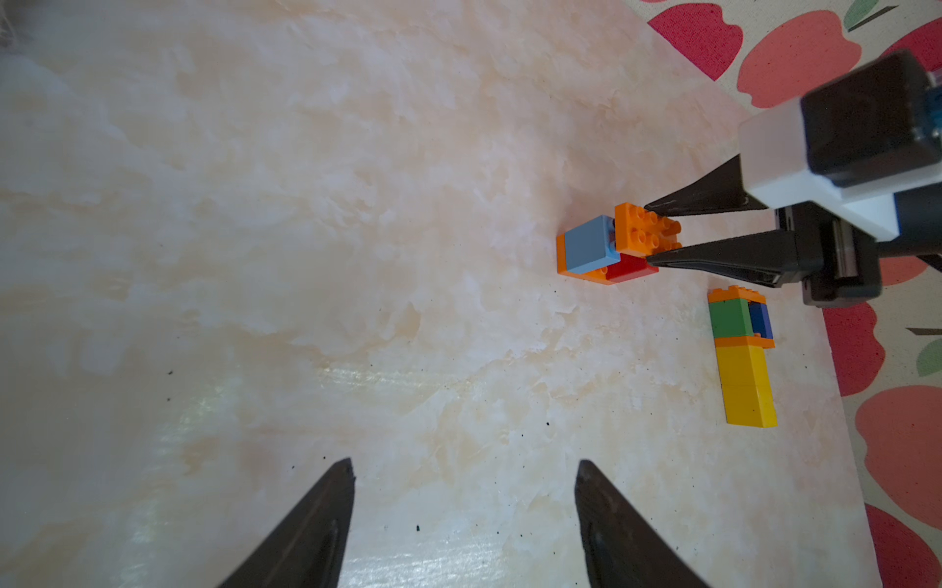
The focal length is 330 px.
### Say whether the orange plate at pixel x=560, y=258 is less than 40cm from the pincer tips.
Yes

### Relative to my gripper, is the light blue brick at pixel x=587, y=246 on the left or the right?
right

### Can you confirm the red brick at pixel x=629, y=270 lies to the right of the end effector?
Yes

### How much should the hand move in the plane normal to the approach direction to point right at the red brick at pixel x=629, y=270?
Right by 134mm, down by 21mm.

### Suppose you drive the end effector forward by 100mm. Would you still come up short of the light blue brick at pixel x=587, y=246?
Yes

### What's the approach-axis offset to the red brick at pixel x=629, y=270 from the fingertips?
Approximately 183mm.

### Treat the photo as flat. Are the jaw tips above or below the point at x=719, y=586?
Above.

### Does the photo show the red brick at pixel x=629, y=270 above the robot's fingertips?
Yes.

